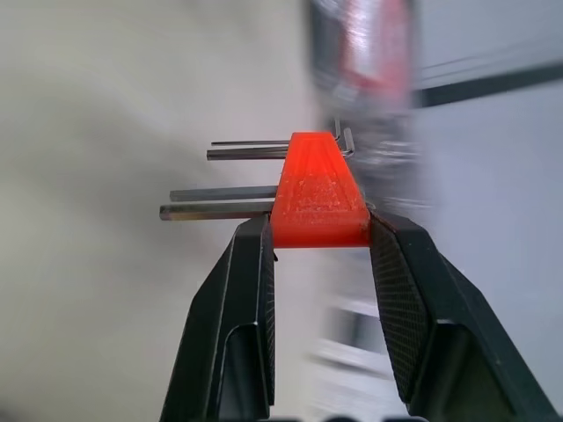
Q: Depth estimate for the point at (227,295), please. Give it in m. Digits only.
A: 0.066
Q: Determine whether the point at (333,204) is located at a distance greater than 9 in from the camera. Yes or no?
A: no
